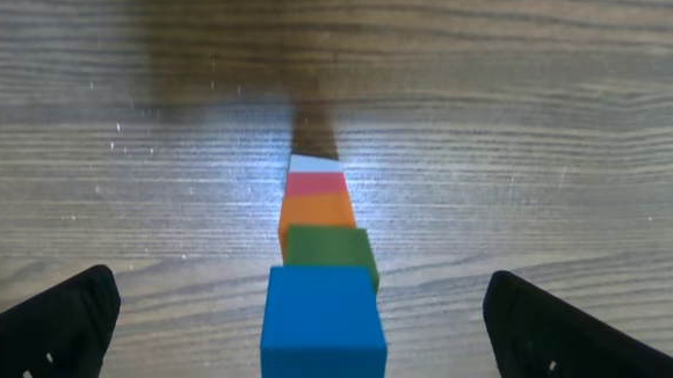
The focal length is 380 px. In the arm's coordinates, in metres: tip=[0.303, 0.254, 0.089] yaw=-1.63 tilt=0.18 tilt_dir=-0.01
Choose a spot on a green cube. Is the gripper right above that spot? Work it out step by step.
Green cube: at (331, 248)
Going straight down, the gripper lands at: (301, 289)
Gap right in the picture ≈ 0.009 m
Gap up in the picture ≈ 0.003 m
Picture right, in the arm's axes = (cos(yaw), sin(yaw)) = (cos(-1.63), sin(-1.63)) = (-0.059, -0.998)
Picture up, in the arm's axes = (-sin(yaw), cos(yaw)) = (0.998, -0.059)
Move = gap right × picture right + gap up × picture up = 0.009 × (-0.059, -0.998) + 0.003 × (0.998, -0.059) = (0.002, -0.009) m
Target = tip + move = (0.303, 0.254) + (0.002, -0.009) = (0.305, 0.245) m
Length of the move = √(0.002² + (-0.009)²) = 0.009 m
Lined up (within 0.02 m)? 0.009 < 0.02, so yes
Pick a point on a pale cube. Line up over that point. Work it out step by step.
Pale cube: at (315, 164)
Going straight down, the gripper lands at: (301, 289)
Gap right in the picture ≈ 0.005 m
Gap up in the picture ≈ 0.004 m
Picture right, in the arm's axes = (cos(yaw), sin(yaw)) = (cos(-1.63), sin(-1.63)) = (-0.059, -0.998)
Picture up, in the arm's axes = (-sin(yaw), cos(yaw)) = (0.998, -0.059)
Move = gap right × picture right + gap up × picture up = 0.005 × (-0.059, -0.998) + 0.004 × (0.998, -0.059) = (0.004, -0.005) m
Target = tip + move = (0.303, 0.254) + (0.004, -0.005) = (0.307, 0.249) m
Length of the move = √(0.004² + (-0.005)²) = 0.006 m
Lined up before moving (within 0.02 m)? 0.006 < 0.02, so yes
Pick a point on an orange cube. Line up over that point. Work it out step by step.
Orange cube: at (317, 211)
Going straight down, the gripper lands at: (301, 289)
Gap right in the picture ≈ 0.006 m
Gap up in the picture ≈ 0.004 m
Picture right, in the arm's axes = (cos(yaw), sin(yaw)) = (cos(-1.63), sin(-1.63)) = (-0.059, -0.998)
Picture up, in the arm's axes = (-sin(yaw), cos(yaw)) = (0.998, -0.059)
Move = gap right × picture right + gap up × picture up = 0.006 × (-0.059, -0.998) + 0.004 × (0.998, -0.059) = (0.004, -0.006) m
Target = tip + move = (0.303, 0.254) + (0.004, -0.006) = (0.307, 0.248) m
Length of the move = √(0.004² + (-0.006)²) = 0.007 m
Lined up before moving (within 0.02 m)? 0.007 < 0.02, so yes
